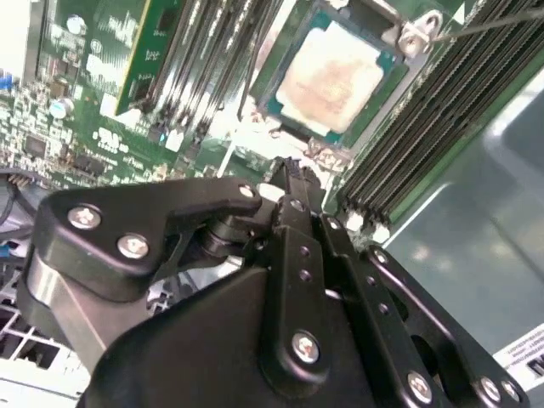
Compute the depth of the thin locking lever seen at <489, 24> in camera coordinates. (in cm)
Looks like 12.9 cm.
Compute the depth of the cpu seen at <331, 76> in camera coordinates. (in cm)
Looks like 16.5 cm.
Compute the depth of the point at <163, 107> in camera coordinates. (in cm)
Looks like 17.8 cm.
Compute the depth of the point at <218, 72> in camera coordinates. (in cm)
Looks like 17.1 cm.
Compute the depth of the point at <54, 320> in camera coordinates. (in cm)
Looks like 7.3 cm.
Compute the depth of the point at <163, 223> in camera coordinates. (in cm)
Looks like 8.0 cm.
